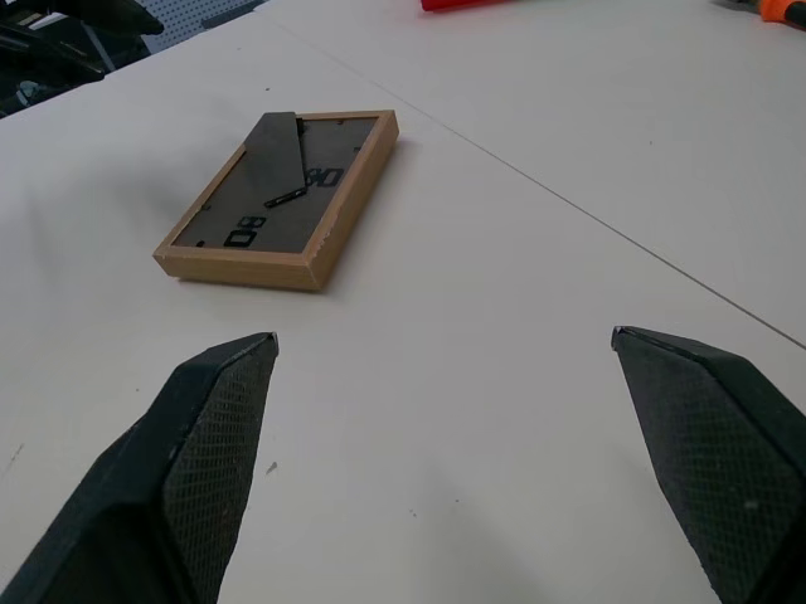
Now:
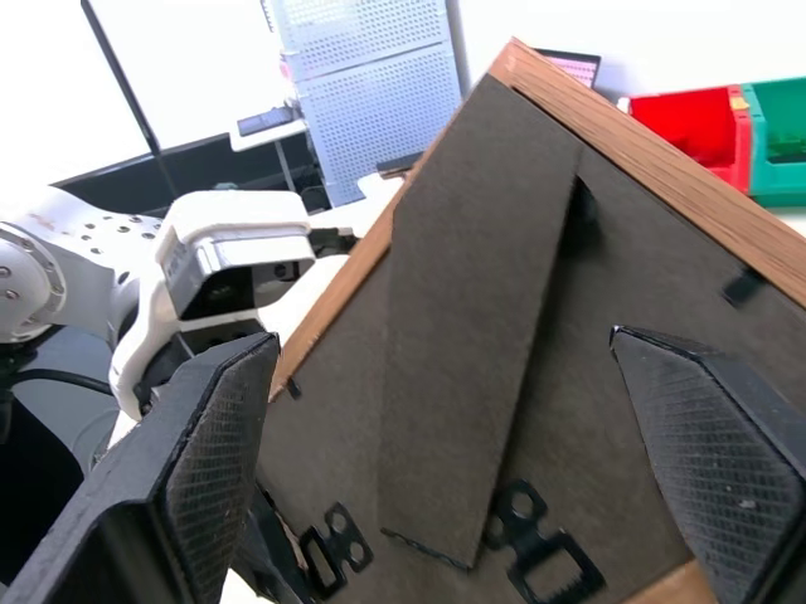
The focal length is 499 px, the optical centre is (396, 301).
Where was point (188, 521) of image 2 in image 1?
on the gripper
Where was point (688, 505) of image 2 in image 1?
on the gripper
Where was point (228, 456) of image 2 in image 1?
on the gripper
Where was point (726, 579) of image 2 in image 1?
on the gripper
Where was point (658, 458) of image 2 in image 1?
on the gripper
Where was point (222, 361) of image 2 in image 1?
on the gripper
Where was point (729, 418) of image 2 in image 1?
on the gripper
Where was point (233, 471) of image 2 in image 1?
on the gripper
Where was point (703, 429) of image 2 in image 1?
on the gripper
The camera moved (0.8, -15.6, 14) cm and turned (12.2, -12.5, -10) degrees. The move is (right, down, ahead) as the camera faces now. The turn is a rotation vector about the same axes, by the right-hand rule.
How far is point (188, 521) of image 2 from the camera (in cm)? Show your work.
Match in image 1: it moves with the camera, so can't triangulate
Depth ~ 6.3 cm
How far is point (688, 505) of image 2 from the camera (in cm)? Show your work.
Match in image 1: it moves with the camera, so can't triangulate
Depth ~ 7.8 cm
